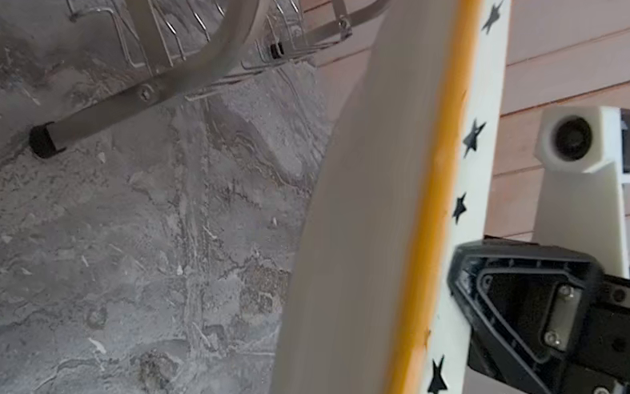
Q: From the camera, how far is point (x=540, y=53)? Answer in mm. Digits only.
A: 630
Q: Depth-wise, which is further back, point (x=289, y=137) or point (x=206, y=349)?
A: point (x=289, y=137)
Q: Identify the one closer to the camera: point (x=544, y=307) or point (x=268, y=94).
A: point (x=544, y=307)
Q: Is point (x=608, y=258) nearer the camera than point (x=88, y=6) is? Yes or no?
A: Yes.
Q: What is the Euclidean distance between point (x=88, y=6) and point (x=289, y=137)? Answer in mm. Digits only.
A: 248
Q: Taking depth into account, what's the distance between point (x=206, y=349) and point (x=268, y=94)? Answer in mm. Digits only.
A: 243
